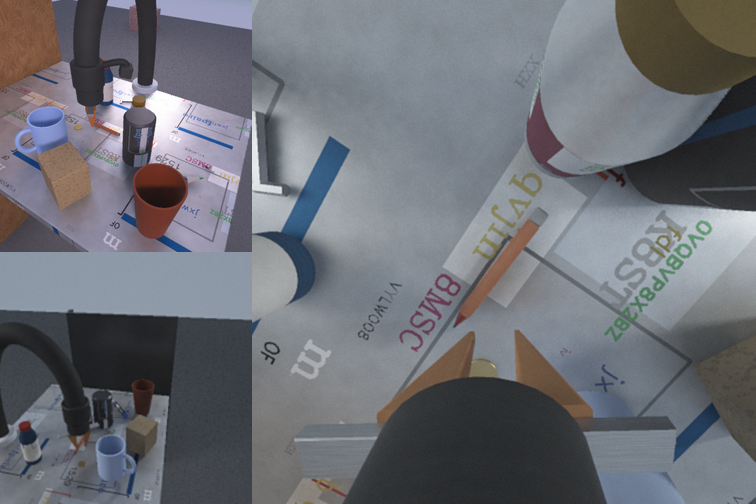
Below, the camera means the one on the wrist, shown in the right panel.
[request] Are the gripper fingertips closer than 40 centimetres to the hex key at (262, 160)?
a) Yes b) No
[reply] a) Yes
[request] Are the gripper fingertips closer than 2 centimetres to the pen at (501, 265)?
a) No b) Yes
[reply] a) No
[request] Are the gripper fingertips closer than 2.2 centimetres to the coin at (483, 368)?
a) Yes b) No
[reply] b) No
